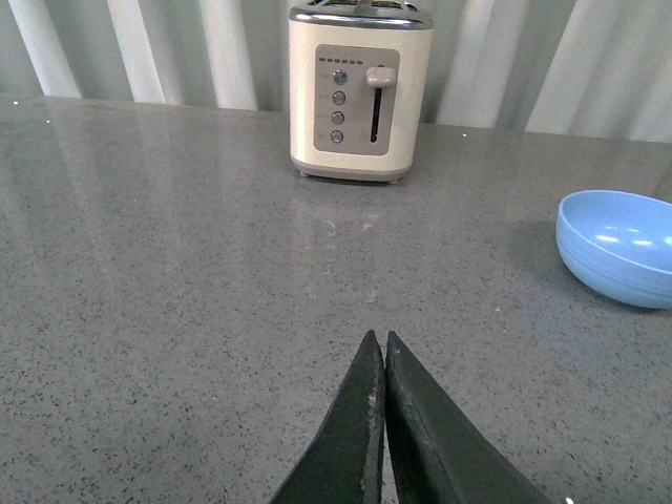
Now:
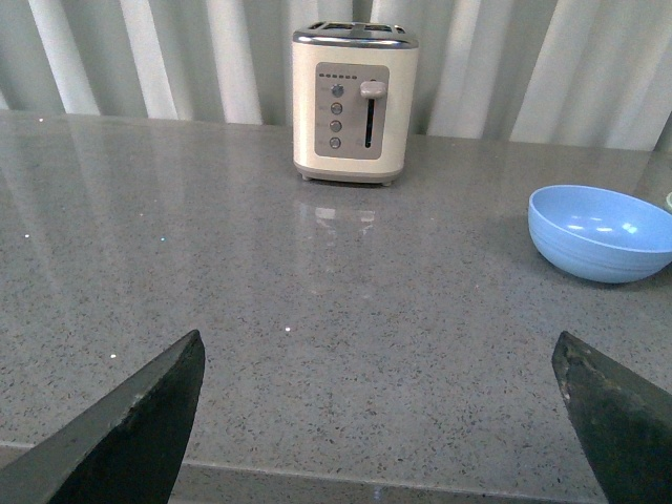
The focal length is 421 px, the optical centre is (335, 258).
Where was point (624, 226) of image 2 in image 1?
[666, 239]
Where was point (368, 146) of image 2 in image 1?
[373, 140]
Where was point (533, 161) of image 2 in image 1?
[552, 155]
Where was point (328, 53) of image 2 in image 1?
[329, 33]
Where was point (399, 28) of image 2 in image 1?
[410, 5]
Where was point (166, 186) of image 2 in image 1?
[148, 182]
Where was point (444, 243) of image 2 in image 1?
[459, 254]
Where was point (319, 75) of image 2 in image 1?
[320, 59]
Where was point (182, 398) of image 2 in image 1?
on the gripper
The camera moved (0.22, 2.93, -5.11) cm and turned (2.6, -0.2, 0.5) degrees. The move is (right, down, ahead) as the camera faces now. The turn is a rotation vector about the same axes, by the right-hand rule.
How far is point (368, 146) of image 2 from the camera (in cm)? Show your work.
Match in image 1: (373, 140)
Lens distortion: small
Without the rotation = (373, 140) rotated by (-2.6, 0.2, -0.5) degrees = (373, 160)
Parallax in y = 160 - 146 = 14 px
Pixels from centre = 160 - 258 = -98 px
Depth = (focal length * move down - pixels from centre * move ahead) / parallax = (421 * 2.93 - (-98) * (-5.11)) / 14 = (1233.53 - 500.78) / 14 = 732.75 / 14 = 52.3 cm
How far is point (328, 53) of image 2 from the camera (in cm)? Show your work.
Match in image 1: (329, 33)
Lens distortion: small
Without the rotation = (329, 33) rotated by (-2.6, 0.2, -0.5) degrees = (329, 57)
Parallax in y = 57 - 53 = 4 px, too small to triangulate
Depth ≈ 46.8 cm
